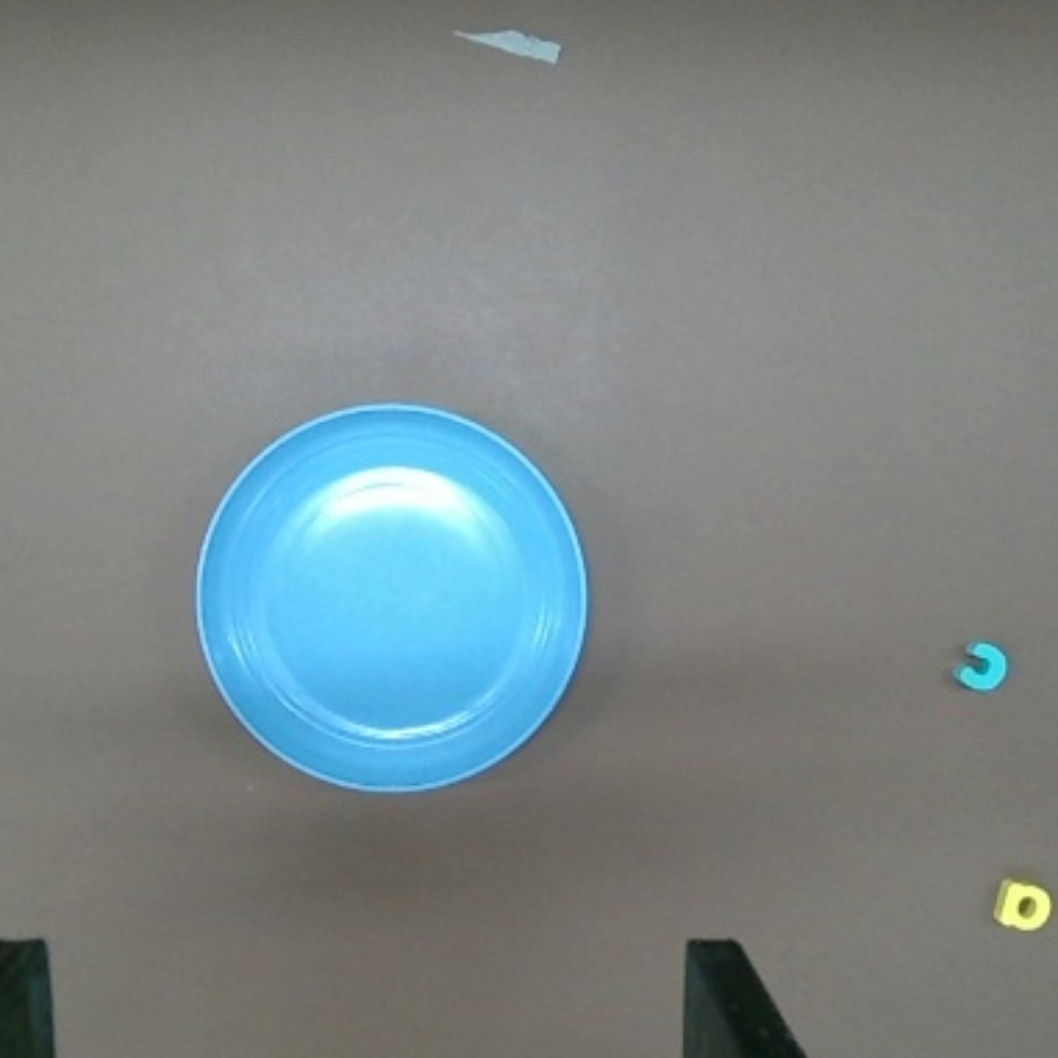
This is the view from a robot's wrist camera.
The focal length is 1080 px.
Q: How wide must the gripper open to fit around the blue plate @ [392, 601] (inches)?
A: 7.8 in.
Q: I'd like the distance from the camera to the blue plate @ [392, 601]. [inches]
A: 22.2 in.
